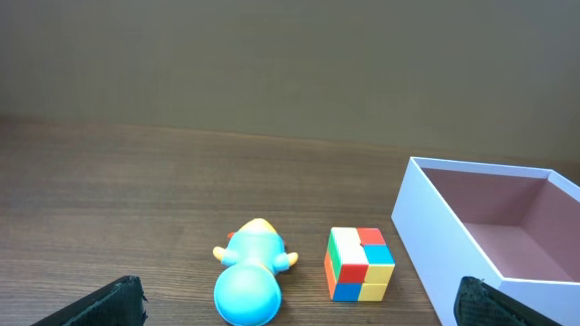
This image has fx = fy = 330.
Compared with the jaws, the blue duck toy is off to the left.
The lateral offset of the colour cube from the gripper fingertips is 2 inches to the right.
